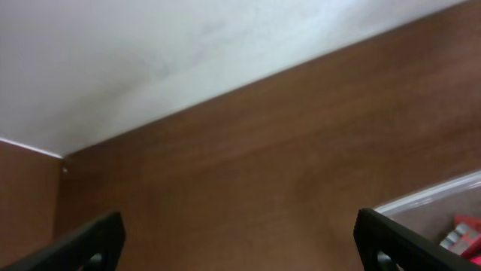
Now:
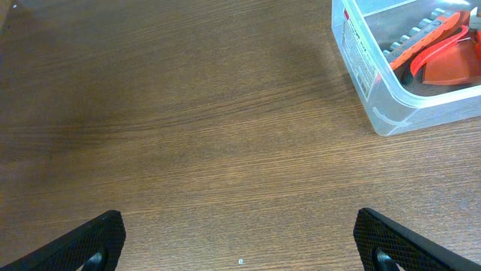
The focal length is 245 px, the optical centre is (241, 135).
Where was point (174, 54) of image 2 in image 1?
[227, 240]
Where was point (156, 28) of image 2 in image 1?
[204, 208]
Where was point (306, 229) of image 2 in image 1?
out of view
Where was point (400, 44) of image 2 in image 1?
hidden
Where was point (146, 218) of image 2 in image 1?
out of view
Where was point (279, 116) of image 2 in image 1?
out of view
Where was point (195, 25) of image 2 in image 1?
[240, 208]
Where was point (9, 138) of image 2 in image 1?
out of view
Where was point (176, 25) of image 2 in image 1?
[222, 206]
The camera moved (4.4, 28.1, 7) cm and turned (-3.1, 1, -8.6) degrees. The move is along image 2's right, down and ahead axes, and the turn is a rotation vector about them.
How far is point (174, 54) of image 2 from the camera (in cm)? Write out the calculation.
Match in image 1: (227, 240)
Lens distortion: small
With the camera's turn undone = (227, 240) rotated by (3.1, -1, 8.6) degrees = (209, 221)
Shift in y = 221 - 54 = 167 px
Pixels from centre = 221 - 135 = 86 px
Depth = (focal length · move down - pixels from centre · move ahead) / shift = (245 · 28.1 - 86 · 7) / 167 = (6884.5 - 602) / 167 = 6282.5 / 167 = 37.6 cm
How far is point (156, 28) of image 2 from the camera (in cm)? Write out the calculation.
Match in image 1: (204, 208)
Lens distortion: small
With the camera's turn undone = (204, 208) rotated by (3.1, -1, 8.6) degrees = (191, 187)
Shift in y = 187 - 28 = 159 px
Pixels from centre = 187 - 135 = 52 px
Depth = (focal length · move down - pixels from centre · move ahead) / shift = (245 · 28.1 - 52 · 7) / 159 = (6884.5 - 364) / 159 = 6520.5 / 159 = 41.0 cm
